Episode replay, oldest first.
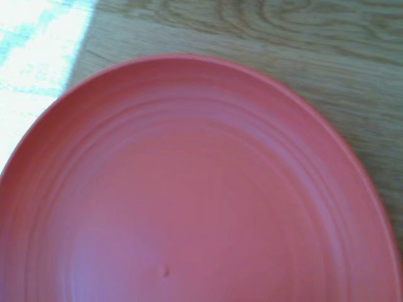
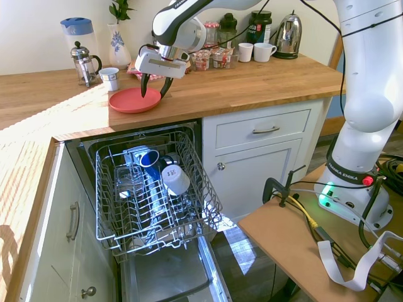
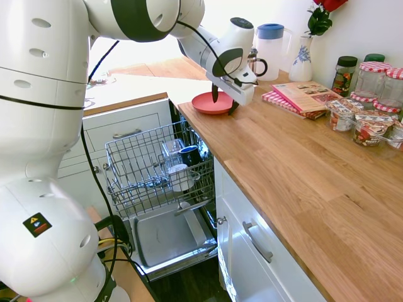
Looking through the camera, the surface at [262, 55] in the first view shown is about 19.5 centimetres away.
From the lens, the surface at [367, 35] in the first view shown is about 17.8 centimetres away.
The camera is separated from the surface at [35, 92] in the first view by 24.8 centimetres.
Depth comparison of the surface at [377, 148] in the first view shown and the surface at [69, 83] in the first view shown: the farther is the surface at [69, 83] in the first view shown.
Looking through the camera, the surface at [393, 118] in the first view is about 16.8 centimetres away.
